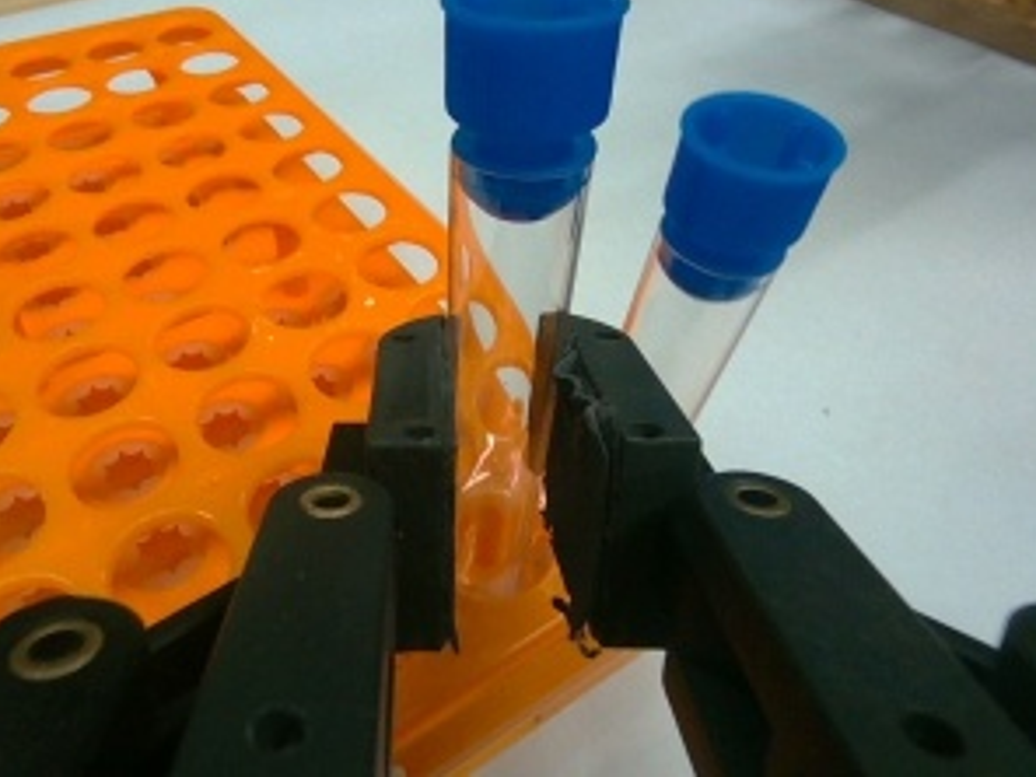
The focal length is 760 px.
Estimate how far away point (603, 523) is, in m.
0.076
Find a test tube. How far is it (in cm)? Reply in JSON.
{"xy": [757, 155], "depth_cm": 8.2}
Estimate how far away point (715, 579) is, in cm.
6.6
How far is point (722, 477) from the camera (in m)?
0.075
